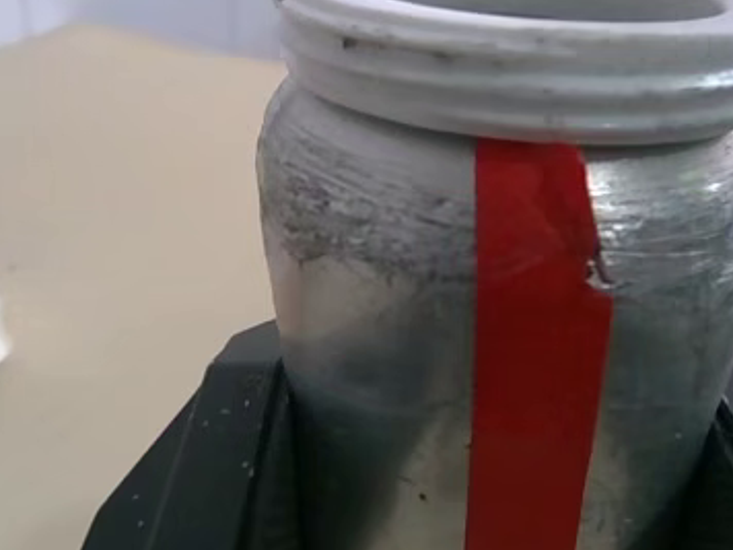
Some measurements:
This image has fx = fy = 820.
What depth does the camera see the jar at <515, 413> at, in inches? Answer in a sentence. The camera sees the jar at <515, 413> at a depth of 2.4 in.
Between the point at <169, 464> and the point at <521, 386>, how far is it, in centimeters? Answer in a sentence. The real-world distance between the point at <521, 386> and the point at <169, 464> is approximately 3.0 cm.
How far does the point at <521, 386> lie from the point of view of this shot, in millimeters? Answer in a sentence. In this image, the depth of the point at <521, 386> is roughly 60 mm.
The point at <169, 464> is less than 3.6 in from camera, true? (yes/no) Yes
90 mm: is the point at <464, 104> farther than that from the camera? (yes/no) No
